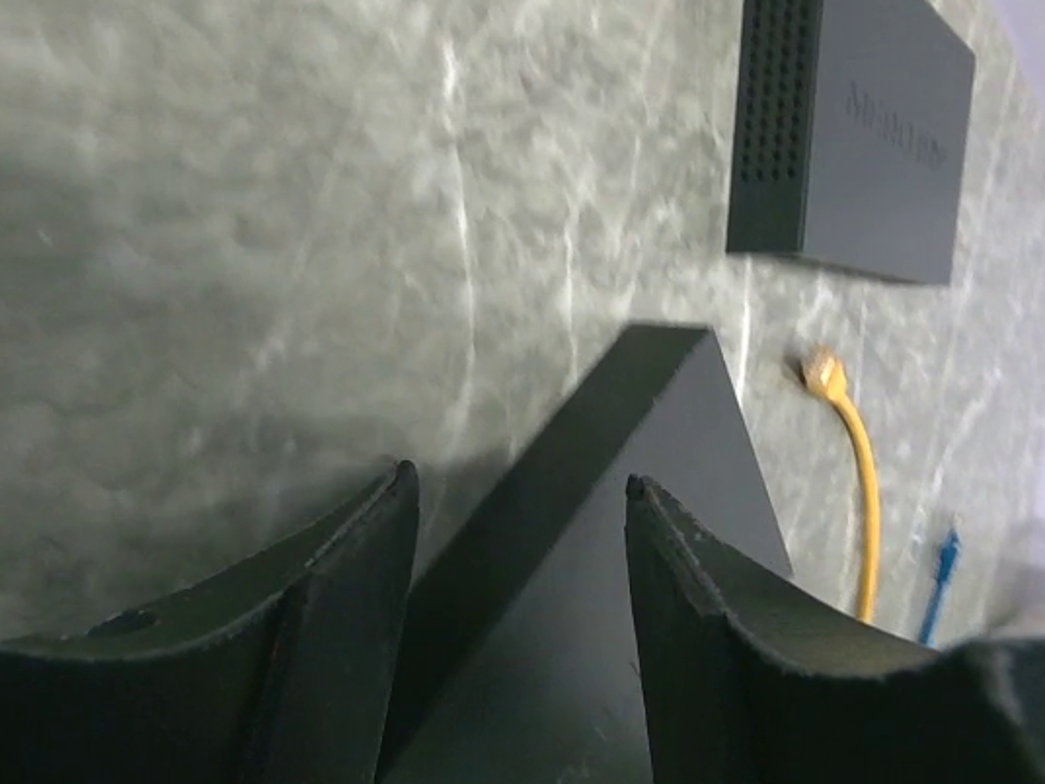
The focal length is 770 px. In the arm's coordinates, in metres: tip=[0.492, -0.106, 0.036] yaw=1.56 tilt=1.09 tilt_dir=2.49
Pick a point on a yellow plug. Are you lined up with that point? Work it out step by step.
Yellow plug: at (821, 367)
Spot straight below the gripper: (449, 473)
Gap right in the image ≈ 0.183 m
Gap up in the image ≈ 0.017 m
Image right, in the arm's axes = (cos(yaw), sin(yaw)) = (cos(1.56), sin(1.56)) = (0.011, 1.000)
Image up, in the arm's axes = (-sin(yaw), cos(yaw)) = (-1.000, 0.011)
Move = gap right × image right + gap up × image up = 0.183 × (0.011, 1.000) + 0.017 × (-1.000, 0.011) = (-0.015, 0.183) m
Target = tip + move = (0.492, -0.106) + (-0.015, 0.183) = (0.477, 0.077) m
Distance to move = √((-0.015)² + 0.183²) = 0.184 m
Lined up (within 0.02 m)? 0.184 ≥ 0.02, so no
